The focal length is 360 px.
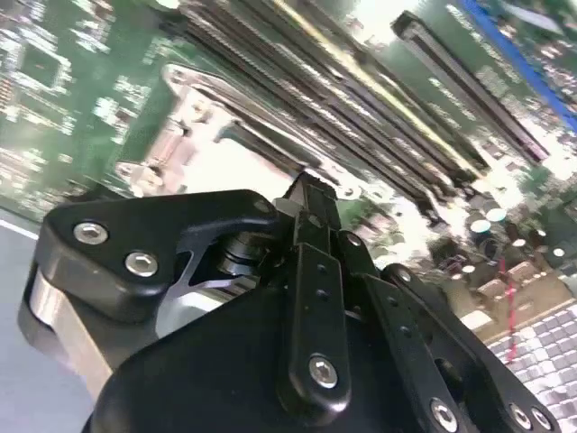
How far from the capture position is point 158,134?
0.513 ft

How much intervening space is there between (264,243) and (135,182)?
0.093 m

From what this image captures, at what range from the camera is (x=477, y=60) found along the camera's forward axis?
0.446ft

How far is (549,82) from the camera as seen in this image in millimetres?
141

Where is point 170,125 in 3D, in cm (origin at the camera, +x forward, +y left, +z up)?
(15.3, 5.0, 3.8)

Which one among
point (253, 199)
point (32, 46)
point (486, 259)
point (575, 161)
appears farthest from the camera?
point (486, 259)

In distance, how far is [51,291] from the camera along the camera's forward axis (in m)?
0.071

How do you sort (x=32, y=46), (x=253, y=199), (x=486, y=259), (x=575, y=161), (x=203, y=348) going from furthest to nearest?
(x=486, y=259)
(x=575, y=161)
(x=32, y=46)
(x=253, y=199)
(x=203, y=348)

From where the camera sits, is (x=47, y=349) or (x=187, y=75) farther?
(x=187, y=75)

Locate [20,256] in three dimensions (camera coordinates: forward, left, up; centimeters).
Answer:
(18.7, 14.2, -2.3)

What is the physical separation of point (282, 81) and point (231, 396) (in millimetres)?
116

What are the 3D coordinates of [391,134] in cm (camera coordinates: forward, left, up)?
(15.6, -4.6, 3.4)

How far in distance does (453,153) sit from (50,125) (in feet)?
0.593

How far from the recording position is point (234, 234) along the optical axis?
10.8 centimetres

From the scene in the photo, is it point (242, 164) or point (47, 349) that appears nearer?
point (47, 349)

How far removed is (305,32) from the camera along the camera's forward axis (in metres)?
0.129

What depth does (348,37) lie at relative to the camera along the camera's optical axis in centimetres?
13.1

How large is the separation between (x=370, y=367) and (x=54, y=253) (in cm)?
6.9

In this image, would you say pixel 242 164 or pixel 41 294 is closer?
pixel 41 294

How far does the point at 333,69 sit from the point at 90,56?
0.309 ft

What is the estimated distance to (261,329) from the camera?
0.075 m

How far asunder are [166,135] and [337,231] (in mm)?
86

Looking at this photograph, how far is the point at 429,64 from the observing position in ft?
0.444
